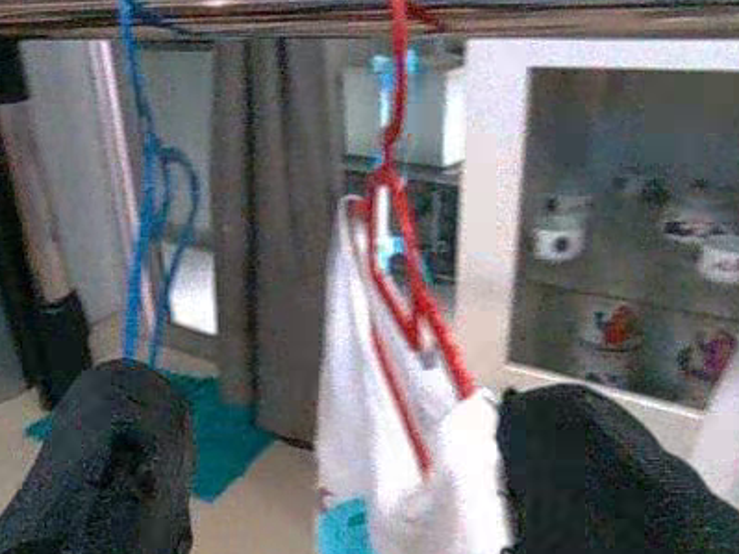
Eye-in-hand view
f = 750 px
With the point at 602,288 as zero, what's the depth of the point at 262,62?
The point at 262,62 is 11.4 in farther back.
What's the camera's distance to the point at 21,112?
The depth is 17.1 in.
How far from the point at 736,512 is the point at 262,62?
roughly 43.8 in
